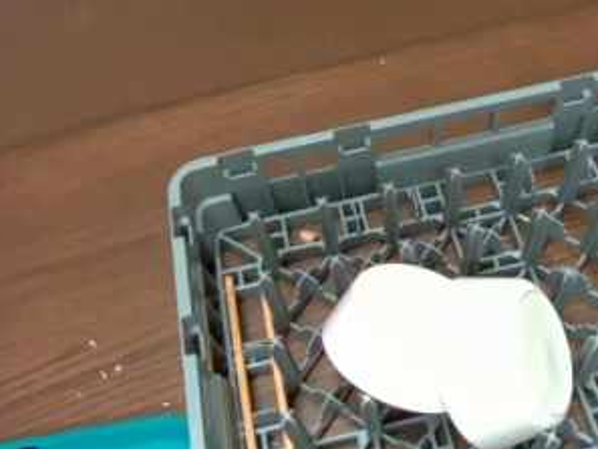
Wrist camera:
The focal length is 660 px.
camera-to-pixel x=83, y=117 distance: 70.7 cm
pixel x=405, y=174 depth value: 56.3 cm
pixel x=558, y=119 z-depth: 53.7 cm
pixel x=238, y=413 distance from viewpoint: 49.8 cm
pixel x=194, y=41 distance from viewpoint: 65.1 cm
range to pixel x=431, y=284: 43.0 cm
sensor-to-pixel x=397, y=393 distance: 40.5 cm
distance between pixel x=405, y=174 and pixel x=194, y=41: 25.0 cm
